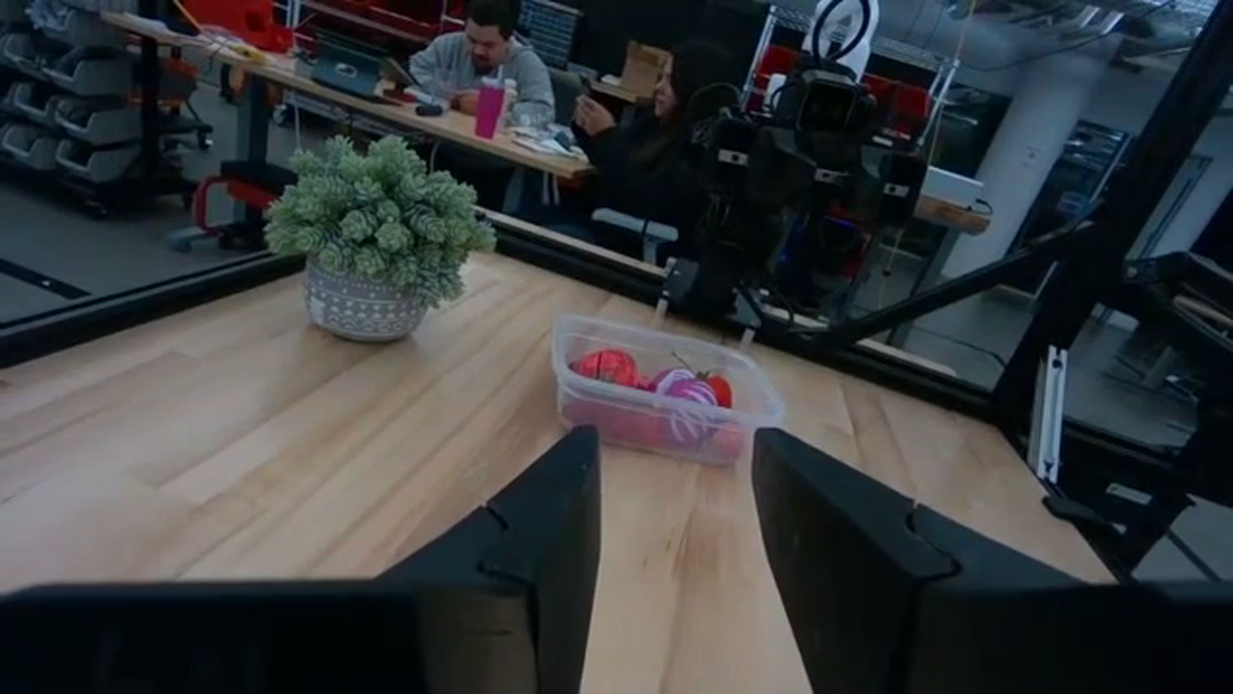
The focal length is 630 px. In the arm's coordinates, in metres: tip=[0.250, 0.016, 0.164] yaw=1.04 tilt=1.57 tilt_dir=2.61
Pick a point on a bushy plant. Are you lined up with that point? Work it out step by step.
Bushy plant: at (374, 214)
Spot straight below the gripper: below the picture
Error right in the picture ≈ -0.171 m
Error up in the picture ≈ 0.336 m
Picture right, in the arm's axes = (cos(yaw), sin(yaw)) = (cos(1.04), sin(1.04)) = (0.506, 0.862)
Picture up, in the arm's axes = (-sin(yaw), cos(yaw)) = (-0.862, 0.506)
Move = error right × picture right + error up × picture up = -0.171 × (0.506, 0.862) + 0.336 × (-0.862, 0.506) = (-0.376, 0.023) m
Goal = tip + move = (0.250, 0.016) + (-0.376, 0.023) = (-0.126, 0.039) m
Distance to move = √((-0.376)² + 0.023²) = 0.377 m
Lined up (within 0.02 m)? 0.377 ≥ 0.02, so no
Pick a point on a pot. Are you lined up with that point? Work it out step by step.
Pot: at (367, 309)
Spot straight below the gripper: below the picture
Error right in the picture ≈ -0.163 m
Error up in the picture ≈ 0.338 m
Picture right, in the arm's axes = (cos(yaw), sin(yaw)) = (cos(1.04), sin(1.04)) = (0.506, 0.862)
Picture up, in the arm's axes = (-sin(yaw), cos(yaw)) = (-0.862, 0.506)
Move = error right × picture right + error up × picture up = -0.163 × (0.506, 0.862) + 0.338 × (-0.862, 0.506) = (-0.374, 0.031) m
Goal = tip + move = (0.250, 0.016) + (-0.374, 0.031) = (-0.124, 0.047) m
Distance to move = √((-0.374)² + 0.031²) = 0.375 m
Lined up (within 0.02 m)? 0.375 ≥ 0.02, so no
